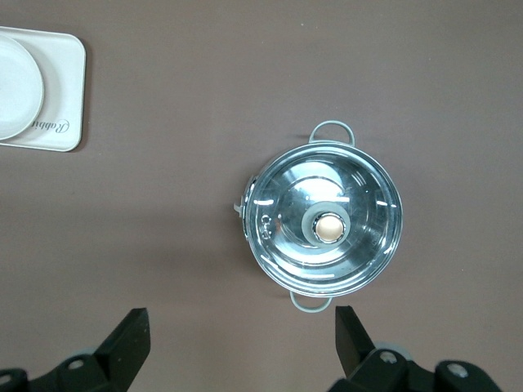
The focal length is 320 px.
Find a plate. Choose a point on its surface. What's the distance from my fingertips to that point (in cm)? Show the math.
Where the fingertips would meet: pixel (242, 312), depth ≈ 16.4 cm
Plate: pixel (16, 90), depth ≈ 60.5 cm
Forward = object depth - fingertip depth = 60.5 - 16.4 = 44.1 cm
Right of the fingertips ≈ -46.6 cm
Down from the fingertips ≈ -26.7 cm
Distance = sqrt(forward^2 + right^2 + down^2) = sqrt(44.1^2 + (-46.6)^2 + (-26.7)^2) = 69.5 cm
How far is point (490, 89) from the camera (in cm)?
58.7
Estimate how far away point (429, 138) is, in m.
0.597
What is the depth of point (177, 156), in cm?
61.3
